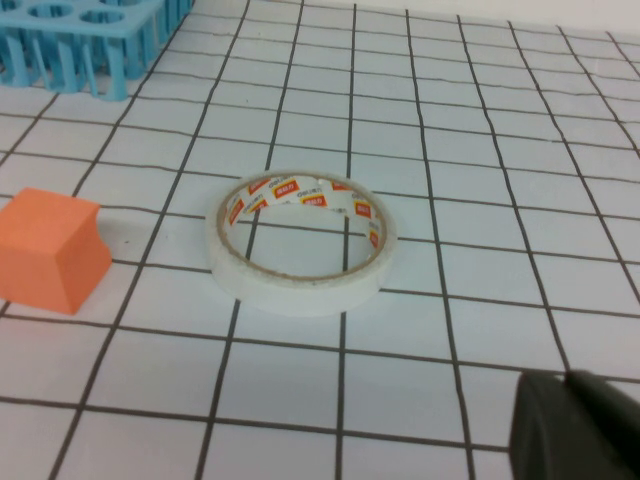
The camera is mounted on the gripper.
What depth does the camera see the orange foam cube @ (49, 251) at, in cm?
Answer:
24
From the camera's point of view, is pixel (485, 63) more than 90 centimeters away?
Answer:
no
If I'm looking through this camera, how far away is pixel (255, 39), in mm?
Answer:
487
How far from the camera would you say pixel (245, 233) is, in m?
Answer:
0.31
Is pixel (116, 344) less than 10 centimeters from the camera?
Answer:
no
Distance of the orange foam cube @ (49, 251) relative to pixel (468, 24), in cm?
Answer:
44
